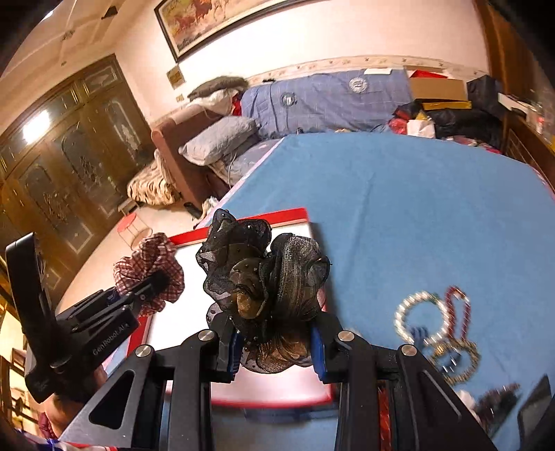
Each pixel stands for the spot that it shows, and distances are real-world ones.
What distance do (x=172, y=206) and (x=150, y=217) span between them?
1.205 ft

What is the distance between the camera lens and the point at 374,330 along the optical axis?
0.654 ft

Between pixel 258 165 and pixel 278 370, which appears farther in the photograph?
pixel 258 165

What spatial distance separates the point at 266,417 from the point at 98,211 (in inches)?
139.93

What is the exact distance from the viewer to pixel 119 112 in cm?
224.1

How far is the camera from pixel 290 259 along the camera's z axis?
3.92 inches

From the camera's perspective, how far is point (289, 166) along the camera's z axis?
482 mm

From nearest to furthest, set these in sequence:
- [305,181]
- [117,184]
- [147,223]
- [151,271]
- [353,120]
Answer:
1. [151,271]
2. [305,181]
3. [353,120]
4. [147,223]
5. [117,184]

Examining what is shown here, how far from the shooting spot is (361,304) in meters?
0.225

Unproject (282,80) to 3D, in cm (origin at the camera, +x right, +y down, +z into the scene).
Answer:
(7.8, -137.5, 146.1)

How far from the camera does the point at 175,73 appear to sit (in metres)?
1.843

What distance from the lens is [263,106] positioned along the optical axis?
1559 millimetres

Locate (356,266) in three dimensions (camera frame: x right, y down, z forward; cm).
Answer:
(10.8, 3.5, 26.1)

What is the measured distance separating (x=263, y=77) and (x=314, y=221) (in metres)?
1.952

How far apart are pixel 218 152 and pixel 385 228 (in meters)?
1.419

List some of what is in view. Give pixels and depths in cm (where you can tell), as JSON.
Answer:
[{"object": "pearl bracelet", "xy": [413, 316]}, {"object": "dark scrunchie", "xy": [264, 278], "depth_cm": 9.7}, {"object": "red bead bracelet", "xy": [461, 309]}, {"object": "gold chain bracelet", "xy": [461, 361]}]

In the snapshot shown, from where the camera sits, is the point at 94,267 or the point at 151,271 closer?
the point at 151,271

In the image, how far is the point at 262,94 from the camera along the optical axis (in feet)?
4.988
